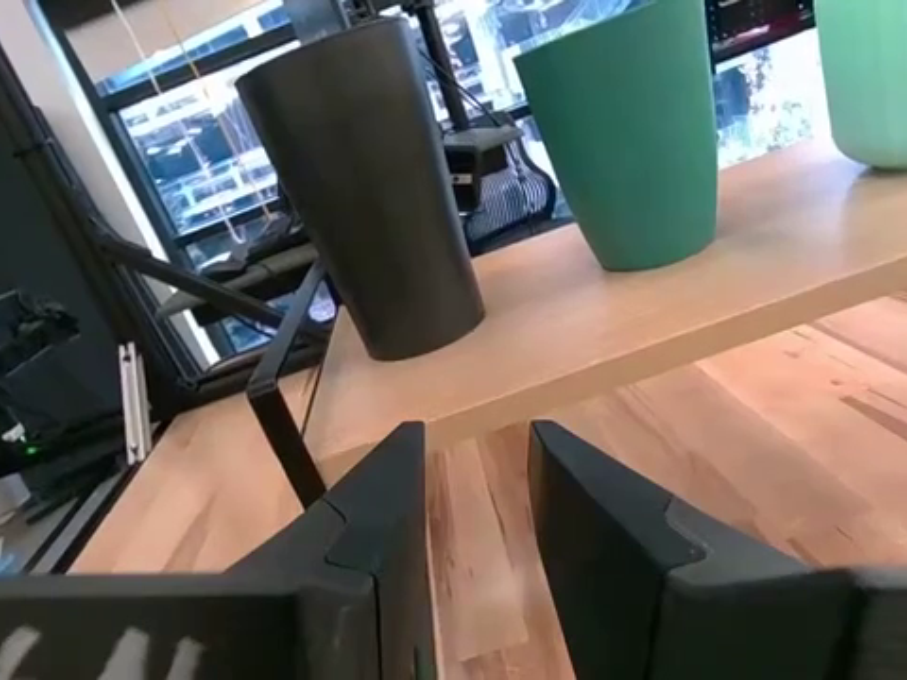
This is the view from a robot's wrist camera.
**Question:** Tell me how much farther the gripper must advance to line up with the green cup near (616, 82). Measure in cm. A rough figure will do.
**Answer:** Roughly 16 cm ahead of the tips.

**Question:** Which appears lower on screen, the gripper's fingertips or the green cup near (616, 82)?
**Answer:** In the camera image, the gripper's fingertips appear lower than the green cup near (616, 82).

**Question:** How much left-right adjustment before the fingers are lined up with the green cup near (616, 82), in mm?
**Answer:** That's 61 mm right.

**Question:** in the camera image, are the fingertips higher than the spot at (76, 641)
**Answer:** Yes.

